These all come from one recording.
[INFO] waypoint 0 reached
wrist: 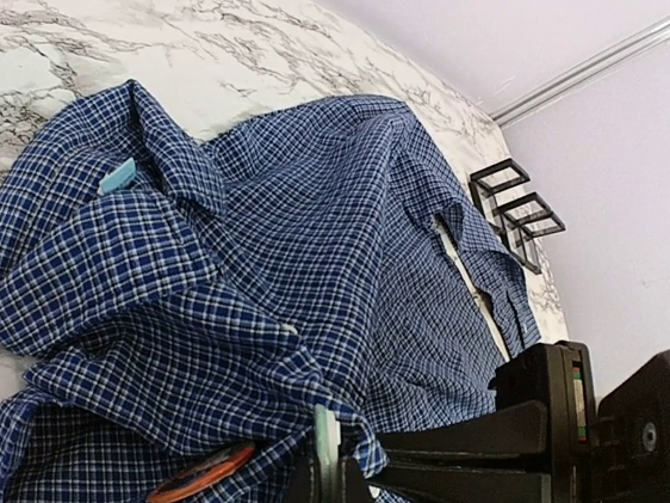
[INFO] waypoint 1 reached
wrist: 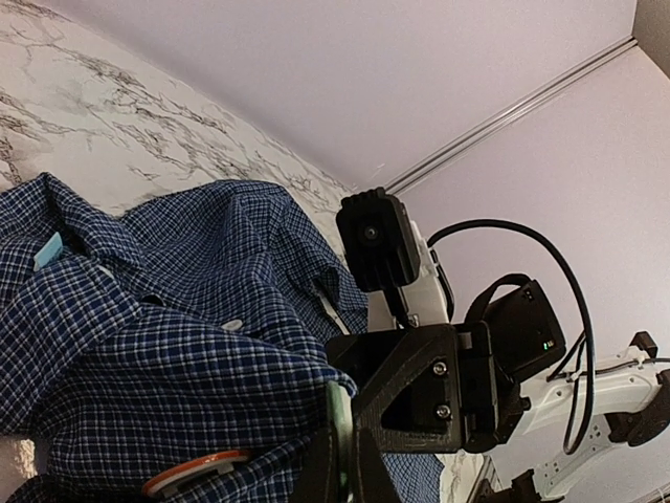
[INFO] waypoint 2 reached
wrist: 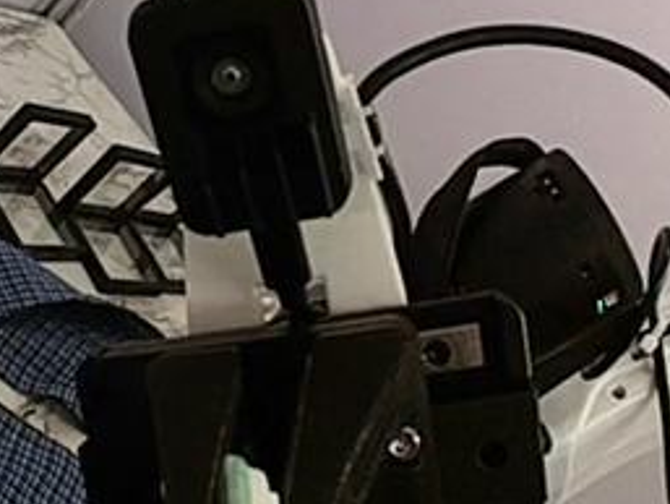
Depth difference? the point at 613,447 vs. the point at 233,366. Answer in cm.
15.3 cm
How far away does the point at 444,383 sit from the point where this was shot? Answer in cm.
19.5 cm
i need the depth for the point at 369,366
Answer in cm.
16.1 cm
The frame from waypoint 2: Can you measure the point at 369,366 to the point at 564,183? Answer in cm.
12.3 cm
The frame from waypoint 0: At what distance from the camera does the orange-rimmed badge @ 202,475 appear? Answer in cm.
13.5 cm
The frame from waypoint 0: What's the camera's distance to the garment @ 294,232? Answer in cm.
23.1 cm
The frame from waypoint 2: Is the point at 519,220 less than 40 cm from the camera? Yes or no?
yes
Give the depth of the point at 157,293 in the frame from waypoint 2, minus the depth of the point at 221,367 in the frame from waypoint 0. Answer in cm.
50.3 cm
